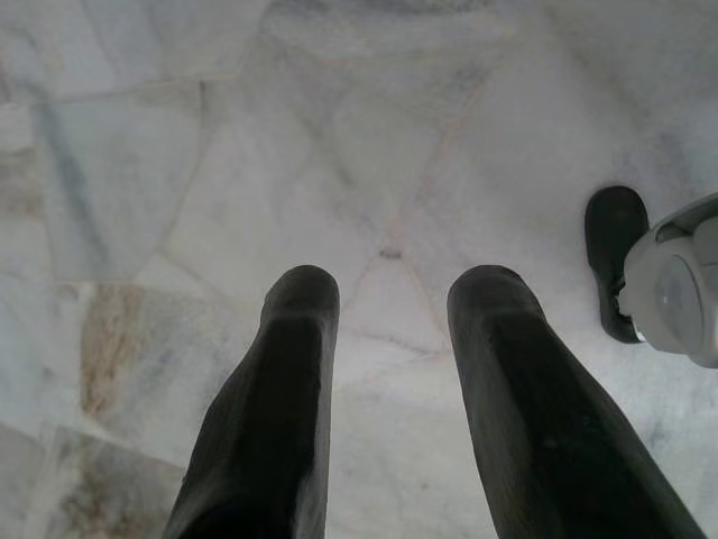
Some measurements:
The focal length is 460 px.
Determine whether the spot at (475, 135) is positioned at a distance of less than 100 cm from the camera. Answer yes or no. Yes.
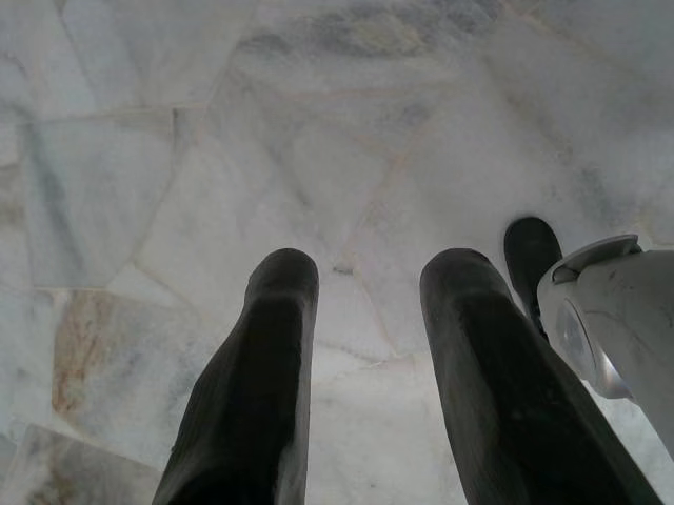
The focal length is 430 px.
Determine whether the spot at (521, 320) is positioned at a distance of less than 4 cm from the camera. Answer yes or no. No.
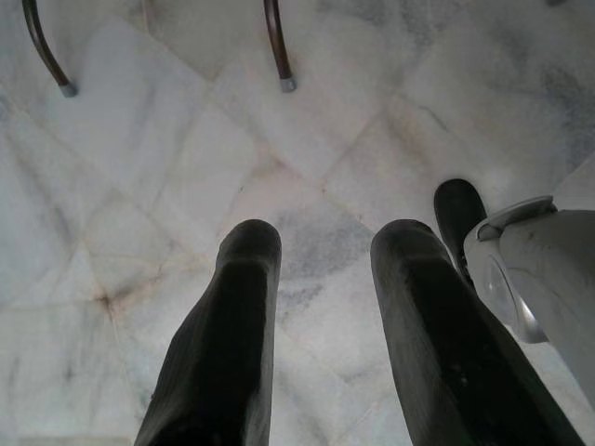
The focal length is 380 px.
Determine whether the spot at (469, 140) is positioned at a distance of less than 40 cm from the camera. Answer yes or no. No.
